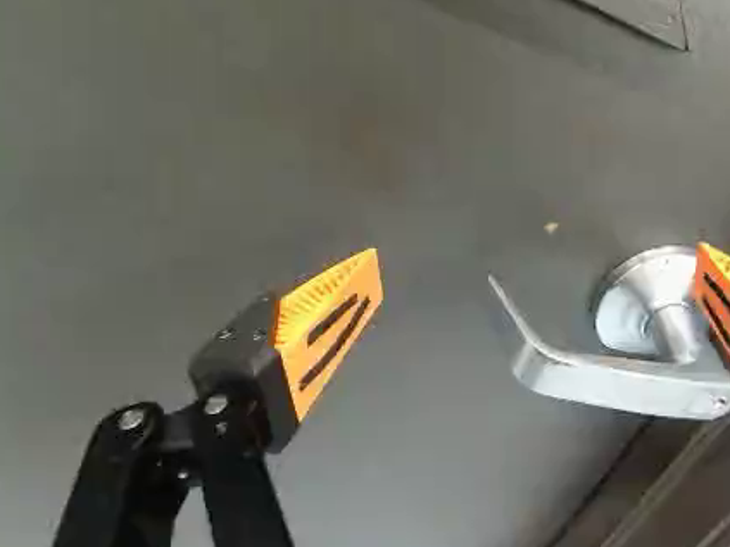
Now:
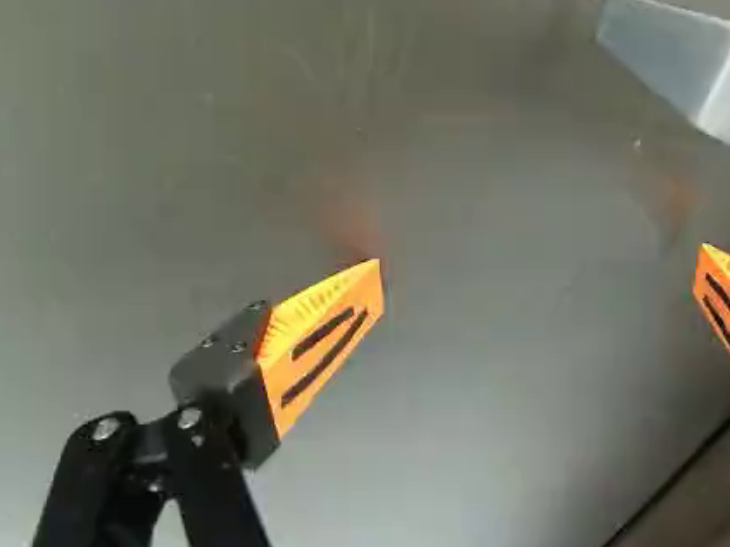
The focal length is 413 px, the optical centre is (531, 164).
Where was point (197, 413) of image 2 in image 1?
on the gripper
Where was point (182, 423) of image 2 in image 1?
on the gripper
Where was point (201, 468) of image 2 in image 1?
on the gripper
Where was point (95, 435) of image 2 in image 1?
on the gripper
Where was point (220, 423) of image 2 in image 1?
on the gripper
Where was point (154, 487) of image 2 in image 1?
on the gripper
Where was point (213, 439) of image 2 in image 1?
on the gripper
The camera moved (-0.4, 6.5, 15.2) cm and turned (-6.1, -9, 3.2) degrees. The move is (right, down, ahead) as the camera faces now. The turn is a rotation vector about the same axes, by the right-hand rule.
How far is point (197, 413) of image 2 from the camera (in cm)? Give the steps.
Same point in image 1: it moves with the camera, so can't triangulate
Depth ≈ 9.9 cm
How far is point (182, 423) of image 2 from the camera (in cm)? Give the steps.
Same point in image 1: it moves with the camera, so can't triangulate
Depth ≈ 9.9 cm
